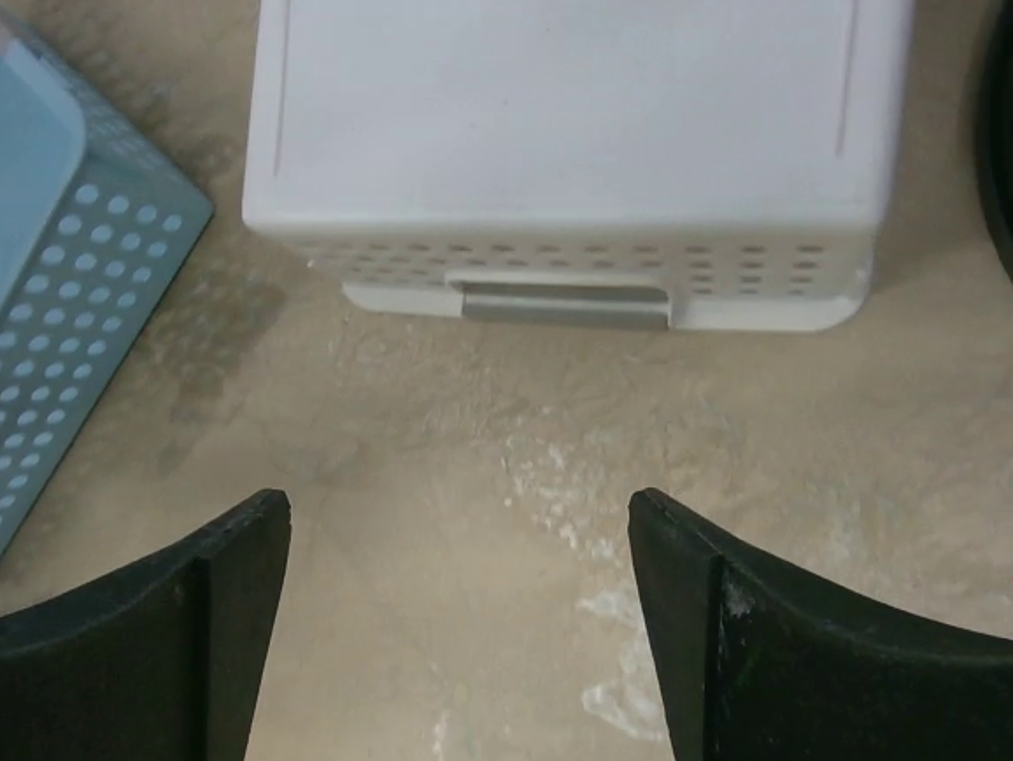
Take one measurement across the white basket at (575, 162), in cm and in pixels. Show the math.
True size ≈ 18.6 cm
Edges: (247, 165), (892, 165)
Size in pixels = 892 − 247 = 645 px
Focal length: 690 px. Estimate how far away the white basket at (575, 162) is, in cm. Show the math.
Distance = focal length × true size ÷ size in pixels = 690 × 18.6 ÷ 645 = 19.9 cm
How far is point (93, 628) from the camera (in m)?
0.077
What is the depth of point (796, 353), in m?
0.241
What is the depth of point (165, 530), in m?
0.350
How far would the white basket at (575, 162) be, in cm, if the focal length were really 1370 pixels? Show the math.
Distance = focal length × true size ÷ size in pixels = 1370 × 18.6 ÷ 645 = 39.5 cm
